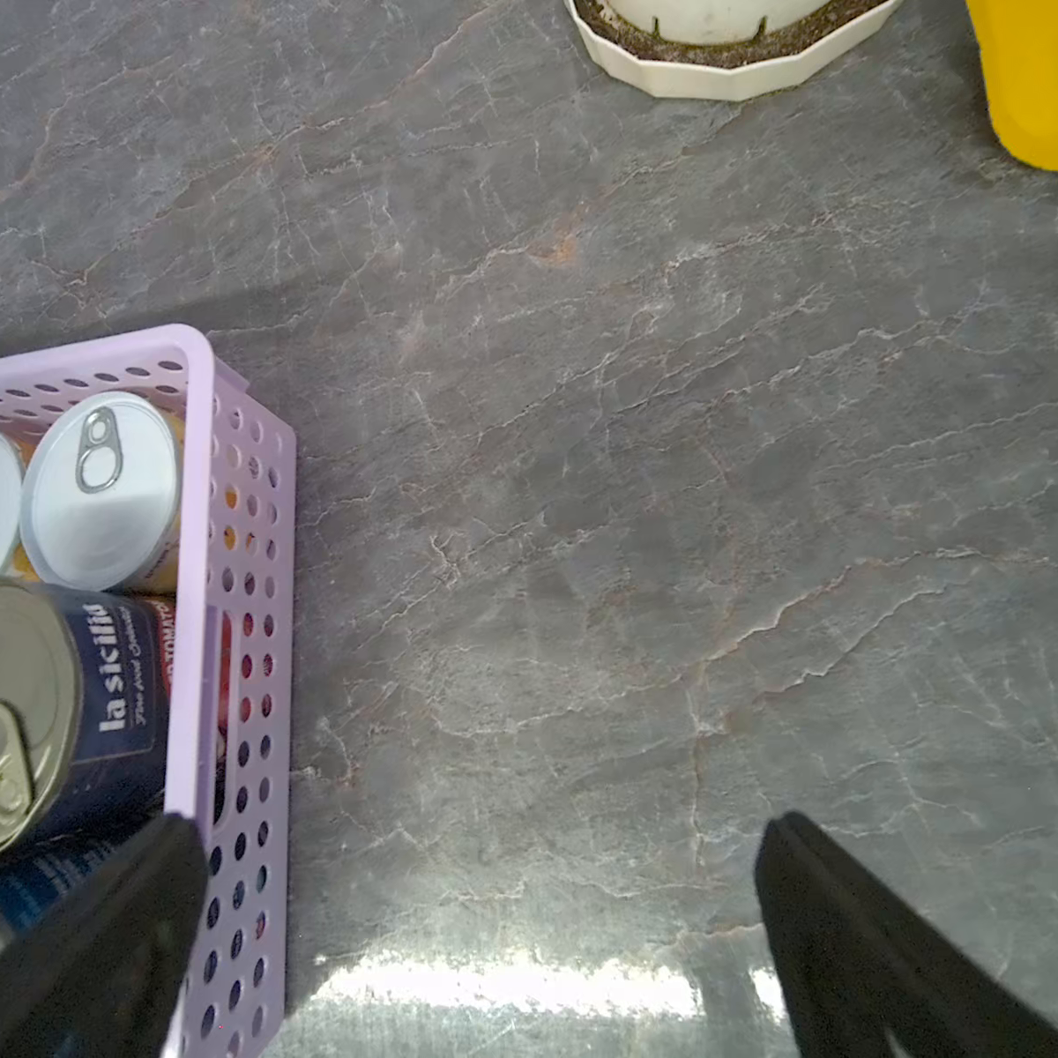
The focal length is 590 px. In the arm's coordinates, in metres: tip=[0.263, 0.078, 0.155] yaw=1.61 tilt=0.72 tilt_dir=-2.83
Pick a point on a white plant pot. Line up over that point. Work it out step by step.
White plant pot: pixel (660, 78)
Where the gripper would land: (561, 743)
Gap right in the image ≈ 0.053 m
Gap up in the image ≈ 0.265 m
Image right, in the arm's axes = (cos(yaw), sin(yaw)) = (cos(1.61), sin(1.61)) = (-0.039, 0.999)
Image up, in the arm's axes = (-sin(yaw), cos(yaw)) = (-0.999, -0.039)
Move = gap right × image right + gap up × image up = 0.053 × (-0.039, 0.999) + 0.265 × (-0.999, -0.039) = (-0.267, 0.043) m
Goal = tip + move = (0.263, 0.078) + (-0.267, 0.043) = (-0.004, 0.121) m
Distance to move = √((-0.267)² + 0.043²) = 0.270 m
Already lined up (within 0.02 m)? 0.270 ≥ 0.02, so no
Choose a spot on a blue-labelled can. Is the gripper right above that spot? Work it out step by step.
Blue-labelled can: pixel (20, 721)
Where the gripper would land: (561, 743)
Gap right in the image ≈ -0.140 m
Gap up in the image ≈ 0.012 m
Image right, in the arm's axes = (cos(yaw), sin(yaw)) = (cos(1.61), sin(1.61)) = (-0.039, 0.999)
Image up, in the arm's axes = (-sin(yaw), cos(yaw)) = (-0.999, -0.039)
Move = gap right × image right + gap up × image up = -0.140 × (-0.039, 0.999) + 0.012 × (-0.999, -0.039) = (-0.007, -0.140) m
Goal = tip + move = (0.263, 0.078) + (-0.007, -0.140) = (0.256, -0.062) m
Distance to move = √((-0.007)² + (-0.140)²) = 0.140 m
Lined up (within 0.02 m)? 0.140 ≥ 0.02, so no
